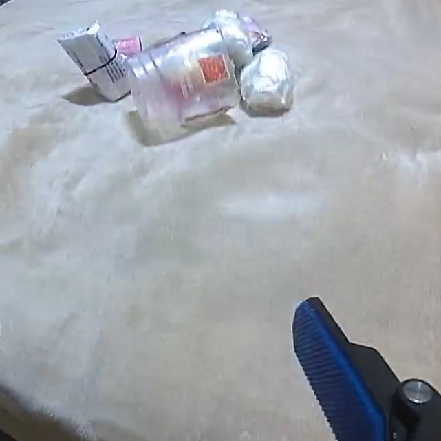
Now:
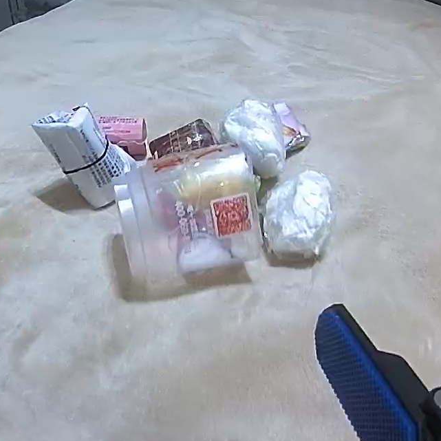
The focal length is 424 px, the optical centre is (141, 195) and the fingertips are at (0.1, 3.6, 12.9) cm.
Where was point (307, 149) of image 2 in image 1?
[269, 47]
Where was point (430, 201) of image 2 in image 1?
[375, 71]
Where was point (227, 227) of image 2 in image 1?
[211, 75]
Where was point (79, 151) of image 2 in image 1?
[96, 53]
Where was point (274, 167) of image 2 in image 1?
[243, 53]
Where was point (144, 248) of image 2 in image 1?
[153, 107]
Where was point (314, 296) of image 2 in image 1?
[286, 128]
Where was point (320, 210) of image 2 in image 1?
[281, 70]
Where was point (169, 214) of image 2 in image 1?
[171, 76]
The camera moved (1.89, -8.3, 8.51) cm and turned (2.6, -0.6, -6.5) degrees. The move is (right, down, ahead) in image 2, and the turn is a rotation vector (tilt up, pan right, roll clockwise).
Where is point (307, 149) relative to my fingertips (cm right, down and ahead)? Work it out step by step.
In image 1: (269, 47)
Lens distortion: too large to triangulate
Depth by eye ~ 33.5 cm
Right of the camera ~ 13.9 cm
Down from the camera ~ -3.9 cm
Offset = (right, down, depth) - fingertips = (13.9, -3.9, 33.5) - (0.1, 3.6, 12.9) = (13.8, -7.5, 20.6) cm
Between the fingers? no
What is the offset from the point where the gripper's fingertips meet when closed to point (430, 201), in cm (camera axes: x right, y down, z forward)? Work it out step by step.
In image 1: (375, 71)
Lens distortion: too large to triangulate
Depth by eye ~ 27.5 cm
Right of the camera ~ 22.6 cm
Down from the camera ~ 0.4 cm
Offset = (right, down, depth) - fingertips = (22.6, 0.4, 27.5) - (0.1, 3.6, 12.9) = (22.5, -3.2, 14.6) cm
Between the fingers? no
